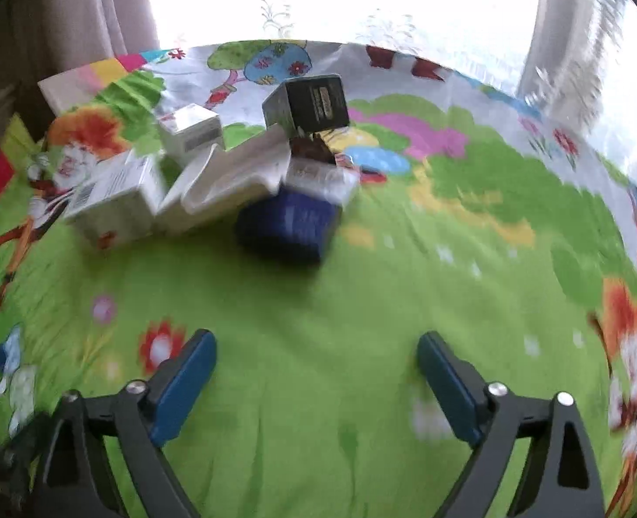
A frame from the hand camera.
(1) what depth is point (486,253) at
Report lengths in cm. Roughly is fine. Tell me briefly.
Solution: The depth of point (486,253) is 15 cm.
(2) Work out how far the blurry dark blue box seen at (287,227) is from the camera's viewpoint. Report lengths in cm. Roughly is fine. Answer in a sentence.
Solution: The distance between the lens and the blurry dark blue box seen at (287,227) is 13 cm.
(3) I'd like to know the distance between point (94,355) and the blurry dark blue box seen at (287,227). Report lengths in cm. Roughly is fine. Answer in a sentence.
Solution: As the crow flies, point (94,355) to the blurry dark blue box seen at (287,227) is 13 cm.
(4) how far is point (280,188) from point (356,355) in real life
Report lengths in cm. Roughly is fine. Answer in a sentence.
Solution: Measured in 3D, the distance from point (356,355) to point (280,188) is 9 cm.
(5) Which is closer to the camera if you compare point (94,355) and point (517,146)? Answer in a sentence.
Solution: Comparing point (94,355) with point (517,146), the nearer to the camera is point (94,355).
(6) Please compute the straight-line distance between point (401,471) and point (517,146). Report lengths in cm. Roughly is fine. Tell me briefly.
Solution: Point (401,471) and point (517,146) sit about 30 cm from each other.
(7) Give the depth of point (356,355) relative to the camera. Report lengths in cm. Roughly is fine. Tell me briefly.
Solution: The depth of point (356,355) is 11 cm.
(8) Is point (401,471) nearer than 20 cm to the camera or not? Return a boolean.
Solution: true
